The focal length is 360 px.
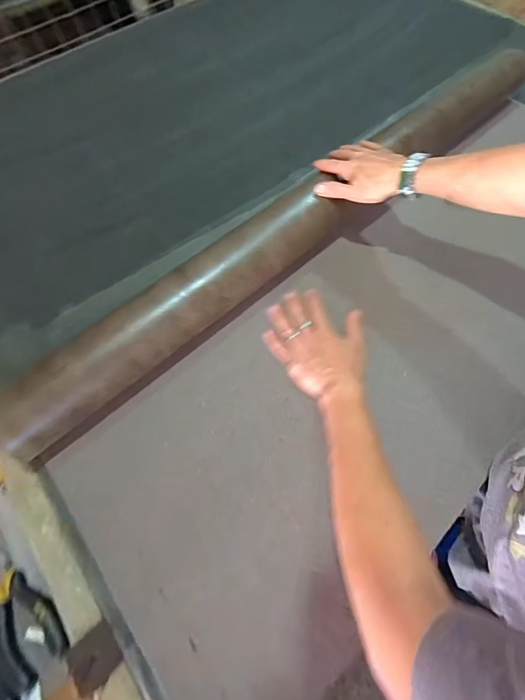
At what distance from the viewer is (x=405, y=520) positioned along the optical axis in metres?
0.343

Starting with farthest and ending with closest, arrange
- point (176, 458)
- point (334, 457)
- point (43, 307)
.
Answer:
point (43, 307)
point (176, 458)
point (334, 457)

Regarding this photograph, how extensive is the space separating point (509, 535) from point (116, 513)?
436 millimetres

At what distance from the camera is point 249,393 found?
53.5cm

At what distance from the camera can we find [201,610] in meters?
0.454

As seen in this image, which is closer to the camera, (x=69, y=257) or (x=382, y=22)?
(x=69, y=257)

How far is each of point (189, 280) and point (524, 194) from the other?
1.375 ft

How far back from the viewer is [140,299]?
1.648 ft

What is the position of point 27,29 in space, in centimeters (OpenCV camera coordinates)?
(-57.7, -79.4, 84.2)

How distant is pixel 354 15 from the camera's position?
854 millimetres

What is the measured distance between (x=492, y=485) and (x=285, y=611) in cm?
26.5

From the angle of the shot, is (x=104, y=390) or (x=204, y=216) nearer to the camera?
(x=104, y=390)

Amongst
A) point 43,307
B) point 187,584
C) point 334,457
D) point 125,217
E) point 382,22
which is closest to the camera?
point 334,457

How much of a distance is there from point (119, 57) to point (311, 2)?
551mm

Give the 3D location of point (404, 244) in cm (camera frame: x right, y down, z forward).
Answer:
(25.1, -18.9, 59.7)

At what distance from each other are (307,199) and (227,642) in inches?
21.92

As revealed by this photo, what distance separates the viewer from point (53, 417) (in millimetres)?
476

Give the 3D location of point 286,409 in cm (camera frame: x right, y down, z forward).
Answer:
(3.6, 7.5, 51.9)

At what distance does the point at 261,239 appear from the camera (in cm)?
53.0

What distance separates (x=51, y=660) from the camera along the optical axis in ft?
1.568

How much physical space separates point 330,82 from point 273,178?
351 mm

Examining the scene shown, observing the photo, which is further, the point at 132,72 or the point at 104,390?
the point at 132,72

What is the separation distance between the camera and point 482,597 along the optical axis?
1.473 feet
